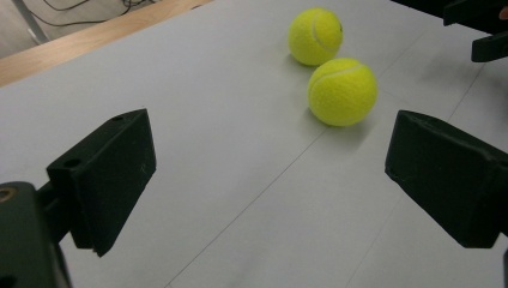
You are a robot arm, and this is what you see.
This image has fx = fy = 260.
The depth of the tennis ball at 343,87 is 23 cm.
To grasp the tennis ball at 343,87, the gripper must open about 6 cm.
